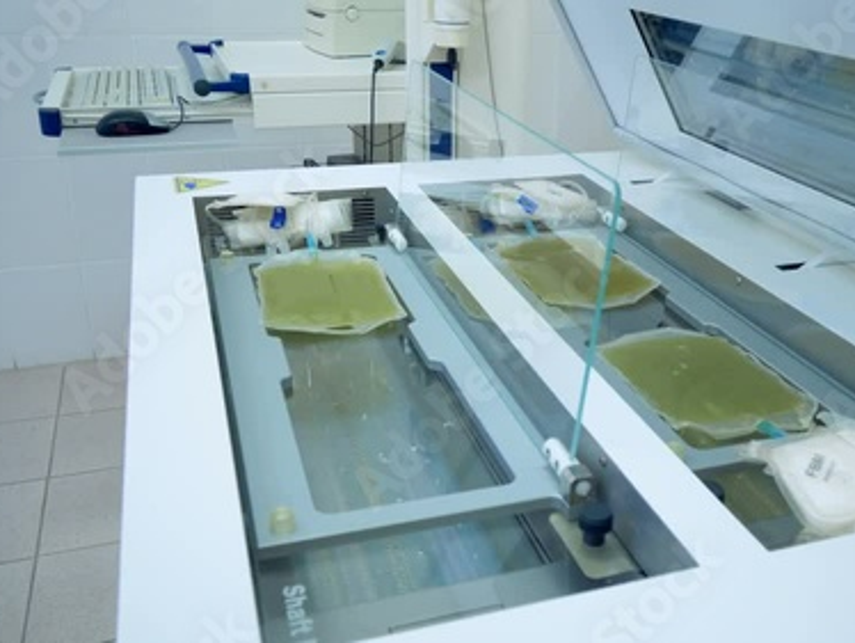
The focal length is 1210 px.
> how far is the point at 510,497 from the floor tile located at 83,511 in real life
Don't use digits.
One hundred fifty-eight centimetres
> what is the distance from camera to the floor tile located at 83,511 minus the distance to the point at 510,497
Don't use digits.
One hundred twenty-three centimetres
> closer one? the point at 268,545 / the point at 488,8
The point at 268,545
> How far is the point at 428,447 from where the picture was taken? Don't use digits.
One hundred sixty-four centimetres
